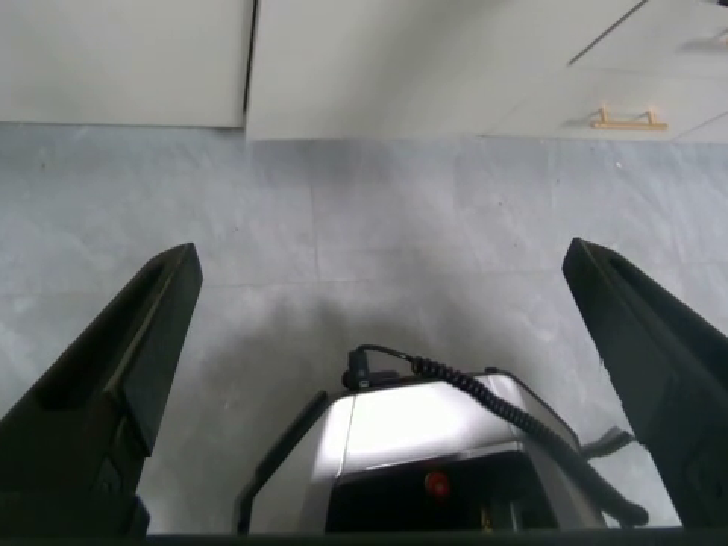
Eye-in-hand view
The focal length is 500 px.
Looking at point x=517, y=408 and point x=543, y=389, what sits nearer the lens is point x=517, y=408.
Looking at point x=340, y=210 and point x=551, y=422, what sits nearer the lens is point x=551, y=422.
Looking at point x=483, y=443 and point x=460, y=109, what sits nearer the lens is point x=483, y=443.
